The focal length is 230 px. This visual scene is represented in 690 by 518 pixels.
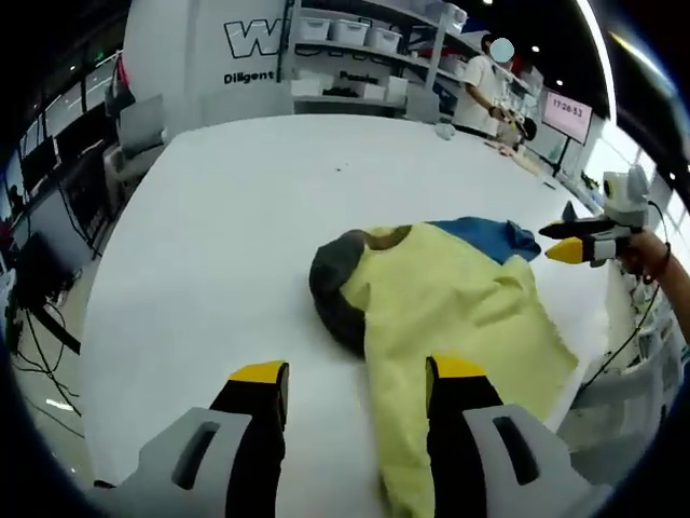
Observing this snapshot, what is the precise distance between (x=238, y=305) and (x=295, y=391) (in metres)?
0.088

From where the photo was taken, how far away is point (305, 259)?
21.9 cm

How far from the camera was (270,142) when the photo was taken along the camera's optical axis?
1.157 feet

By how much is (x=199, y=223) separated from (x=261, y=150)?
18.0 cm

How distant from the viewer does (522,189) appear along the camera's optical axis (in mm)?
419

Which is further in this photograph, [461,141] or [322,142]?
[461,141]

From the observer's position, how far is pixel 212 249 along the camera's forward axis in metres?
0.209

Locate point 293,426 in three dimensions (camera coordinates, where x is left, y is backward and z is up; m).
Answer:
(0.041, -0.131, -0.123)

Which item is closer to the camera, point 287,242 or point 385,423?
point 385,423

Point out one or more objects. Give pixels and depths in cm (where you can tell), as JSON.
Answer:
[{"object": "white tabletop", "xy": [237, 216], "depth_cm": 24.1}, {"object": "dark hood", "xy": [334, 283]}, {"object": "garment", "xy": [453, 313]}]

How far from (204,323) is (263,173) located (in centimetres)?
22.0

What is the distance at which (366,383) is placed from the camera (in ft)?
0.520

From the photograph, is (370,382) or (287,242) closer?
(370,382)

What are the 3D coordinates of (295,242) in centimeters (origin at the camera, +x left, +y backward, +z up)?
(5.5, -22.9, 1.7)

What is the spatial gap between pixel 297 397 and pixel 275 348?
43mm

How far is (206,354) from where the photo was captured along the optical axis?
15.0 centimetres

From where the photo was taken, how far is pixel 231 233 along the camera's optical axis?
0.737 ft

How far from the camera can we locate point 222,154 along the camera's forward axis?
1.051ft
